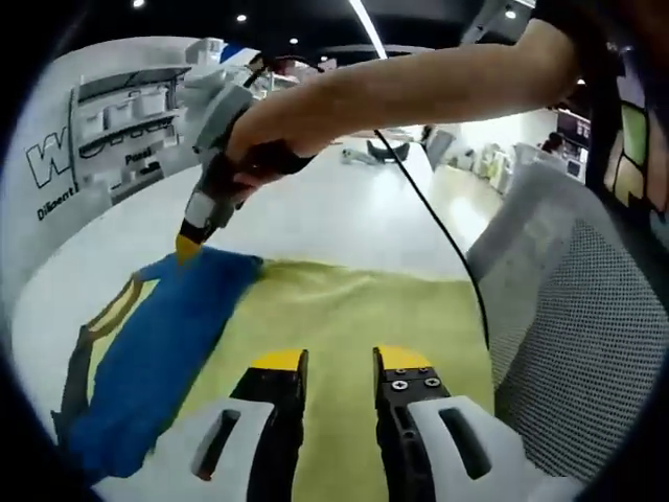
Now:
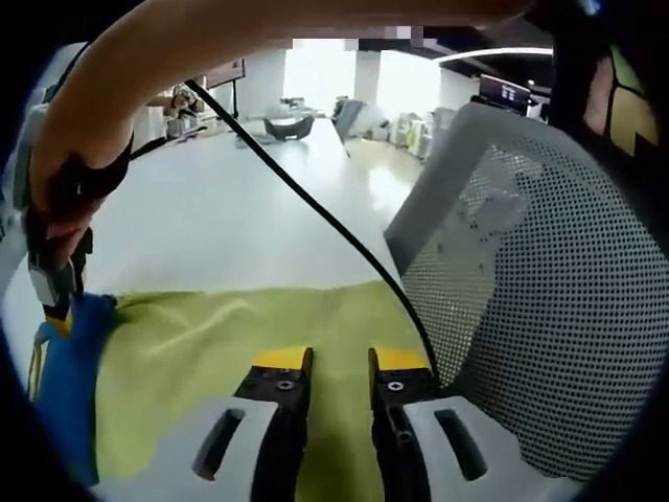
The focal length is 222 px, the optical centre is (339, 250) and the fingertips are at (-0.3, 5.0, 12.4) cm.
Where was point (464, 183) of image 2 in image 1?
[525, 227]
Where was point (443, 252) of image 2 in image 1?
[501, 281]
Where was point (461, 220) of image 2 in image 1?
[519, 255]
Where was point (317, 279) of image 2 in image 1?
[421, 274]
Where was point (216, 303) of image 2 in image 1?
[351, 276]
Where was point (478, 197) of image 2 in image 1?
[532, 239]
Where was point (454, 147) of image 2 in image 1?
[522, 199]
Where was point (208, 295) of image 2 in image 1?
[343, 270]
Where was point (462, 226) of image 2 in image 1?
[519, 259]
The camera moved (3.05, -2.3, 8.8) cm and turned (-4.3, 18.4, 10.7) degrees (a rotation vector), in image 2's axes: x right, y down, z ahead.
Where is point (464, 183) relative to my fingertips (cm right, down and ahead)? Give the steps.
Same point in image 1: (525, 227)
Lens distortion: too large to triangulate
Depth ~ 16.8 cm
Right of the camera ~ 11.1 cm
Down from the camera ~ -5.9 cm
From the fingertips = (right, down, depth) - fingertips = (11.1, -5.9, 16.8) - (-0.3, 5.0, 12.4) = (11.4, -10.9, 4.4) cm
Between the fingers? no
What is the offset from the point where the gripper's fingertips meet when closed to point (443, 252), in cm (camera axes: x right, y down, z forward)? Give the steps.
Same point in image 1: (501, 281)
Lens distortion: too large to triangulate
Depth ~ 17.8 cm
Right of the camera ~ 9.0 cm
Down from the camera ~ 0.2 cm
From the fingertips = (right, down, depth) - fingertips = (9.0, 0.2, 17.8) - (-0.3, 5.0, 12.4) = (9.3, -4.8, 5.4) cm
Between the fingers? no
